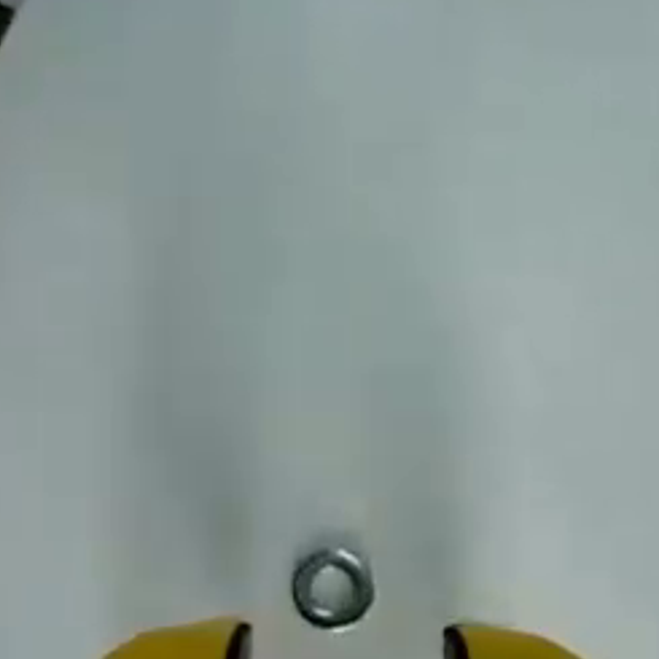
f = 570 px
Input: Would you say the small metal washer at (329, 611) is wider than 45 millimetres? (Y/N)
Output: N
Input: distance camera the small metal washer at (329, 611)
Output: 12.7 centimetres, roughly.
